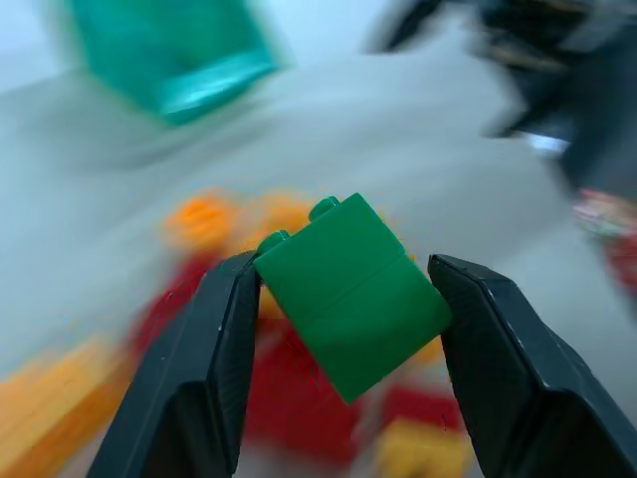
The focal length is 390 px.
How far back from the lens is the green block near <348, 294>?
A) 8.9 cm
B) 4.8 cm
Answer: A
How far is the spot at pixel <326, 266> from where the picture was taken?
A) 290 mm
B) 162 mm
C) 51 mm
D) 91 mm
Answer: D
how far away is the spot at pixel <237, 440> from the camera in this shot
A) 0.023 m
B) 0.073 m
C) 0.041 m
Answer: B
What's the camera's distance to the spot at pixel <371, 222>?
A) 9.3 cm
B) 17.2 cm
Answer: A
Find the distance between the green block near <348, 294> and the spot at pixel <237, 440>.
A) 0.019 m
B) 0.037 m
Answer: B
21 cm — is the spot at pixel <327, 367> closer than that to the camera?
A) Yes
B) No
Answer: A
